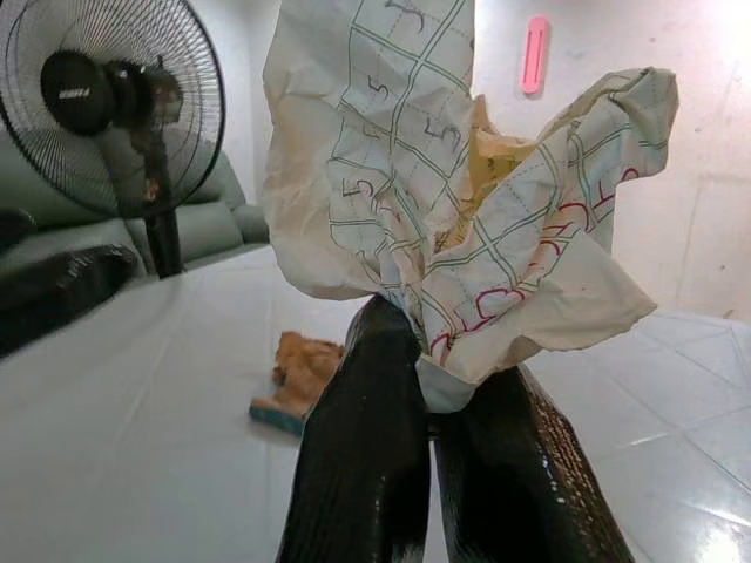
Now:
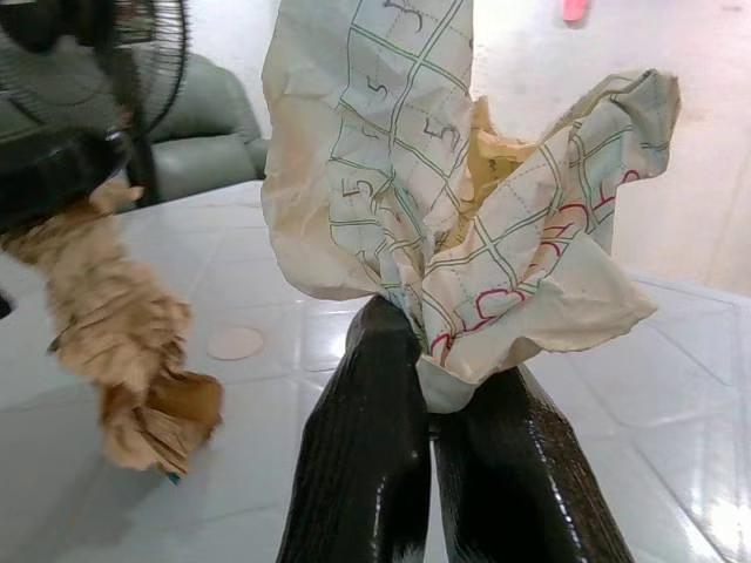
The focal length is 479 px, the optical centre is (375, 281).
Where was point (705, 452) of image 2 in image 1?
[736, 438]
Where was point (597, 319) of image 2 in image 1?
on the gripper
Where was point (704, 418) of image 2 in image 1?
[727, 414]
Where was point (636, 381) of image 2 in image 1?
[666, 390]
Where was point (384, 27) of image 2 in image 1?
moved
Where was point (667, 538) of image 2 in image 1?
[728, 501]
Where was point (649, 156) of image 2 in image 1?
on the gripper
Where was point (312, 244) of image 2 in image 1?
moved
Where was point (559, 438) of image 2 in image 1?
on the gripper
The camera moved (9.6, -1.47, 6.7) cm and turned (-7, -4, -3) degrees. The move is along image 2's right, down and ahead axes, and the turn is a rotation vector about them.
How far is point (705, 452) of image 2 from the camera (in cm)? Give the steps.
Match in image 1: (736, 438)
Lens distortion: small
Corrected for the turn = (736, 438) rotated by (7, 4, 3) degrees = (770, 402)
Parallax in x = 770 - 705 = 65 px
Pixels from centre = 770 - 375 = 395 px
Depth = (focal length * move right - pixels from centre * move ahead) / parallax = (479 * 9.6 - 395 * 6.7) / 65 = (4598.4 - 2646.5) / 65 = 1951.9 / 65 = 30.0 cm
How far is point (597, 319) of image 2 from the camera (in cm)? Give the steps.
Match in image 1: it moves with the camera, so can't triangulate
Estimated depth: about 6.5 cm
